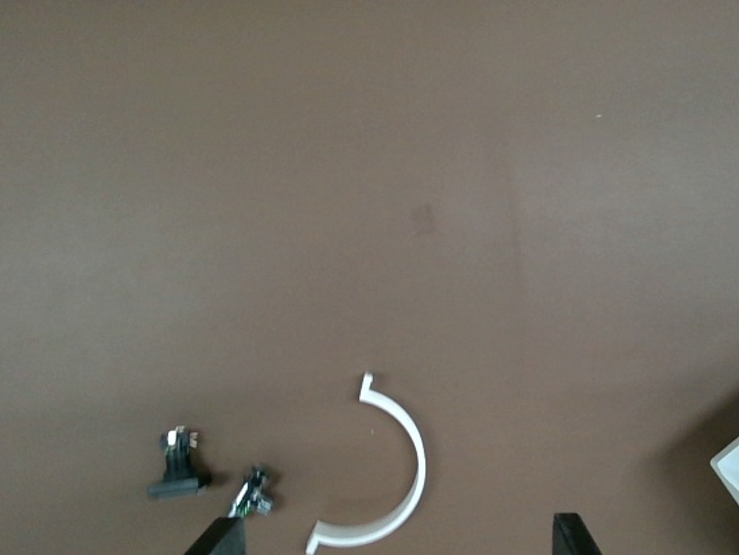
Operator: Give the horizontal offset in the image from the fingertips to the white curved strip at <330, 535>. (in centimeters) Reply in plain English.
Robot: Taken left-right from the claw, the white curved strip at <330, 535> is located 9.7 cm to the left.
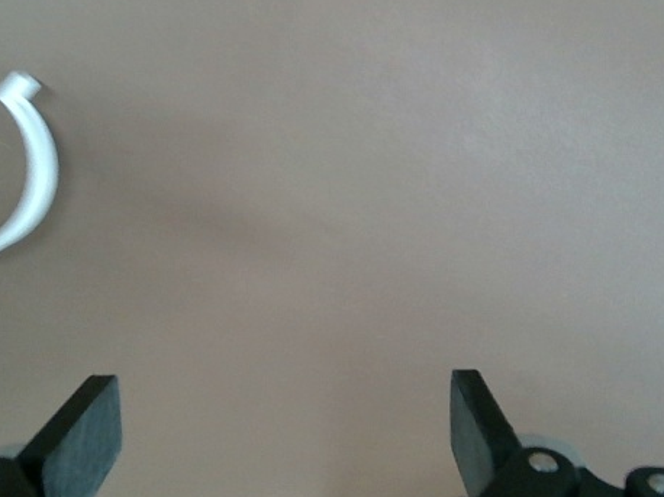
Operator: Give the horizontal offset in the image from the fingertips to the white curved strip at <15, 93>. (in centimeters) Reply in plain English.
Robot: Taken left-right from the claw, the white curved strip at <15, 93> is located 24.2 cm to the left.
